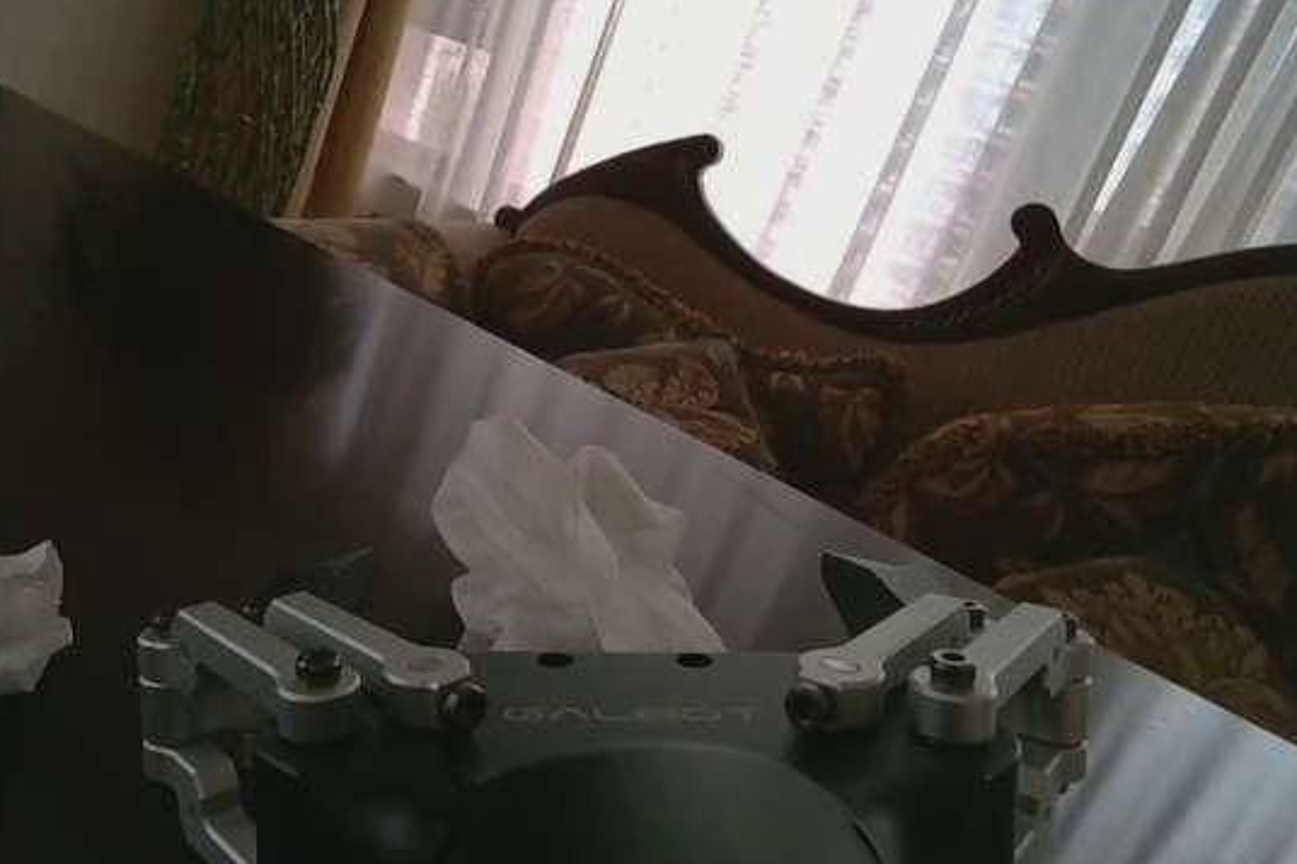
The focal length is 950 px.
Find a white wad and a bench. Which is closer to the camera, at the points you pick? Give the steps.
White wad: at (562, 540), depth ~ 23.1 cm
Bench: at (158, 373), depth ~ 32.3 cm
Comparison: 23.1 < 32.3
Answer: white wad
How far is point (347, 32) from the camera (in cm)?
250.1
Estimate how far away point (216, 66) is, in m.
2.011
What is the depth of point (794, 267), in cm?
220.8
